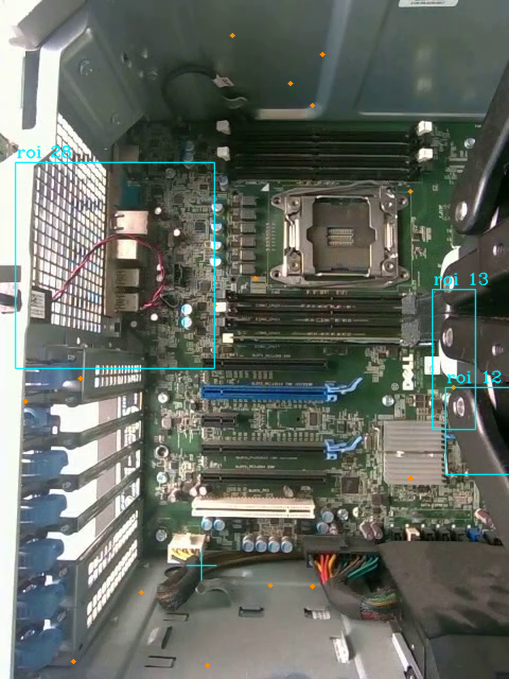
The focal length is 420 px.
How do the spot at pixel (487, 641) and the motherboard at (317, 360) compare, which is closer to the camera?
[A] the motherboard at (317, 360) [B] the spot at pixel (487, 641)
B

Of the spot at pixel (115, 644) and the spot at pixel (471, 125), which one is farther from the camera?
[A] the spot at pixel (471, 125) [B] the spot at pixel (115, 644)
A

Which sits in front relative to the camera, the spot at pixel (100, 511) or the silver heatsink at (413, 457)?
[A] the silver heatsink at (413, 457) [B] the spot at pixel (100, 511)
B

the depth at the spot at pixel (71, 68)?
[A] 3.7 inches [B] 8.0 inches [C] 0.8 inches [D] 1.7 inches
B

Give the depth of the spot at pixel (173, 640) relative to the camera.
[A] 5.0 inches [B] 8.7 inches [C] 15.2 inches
B

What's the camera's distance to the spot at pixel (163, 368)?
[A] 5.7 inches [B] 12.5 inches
B

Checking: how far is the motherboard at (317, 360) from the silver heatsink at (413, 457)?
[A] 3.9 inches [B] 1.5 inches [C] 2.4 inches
A

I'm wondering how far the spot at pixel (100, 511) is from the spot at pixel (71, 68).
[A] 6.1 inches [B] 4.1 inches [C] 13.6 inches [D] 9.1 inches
D

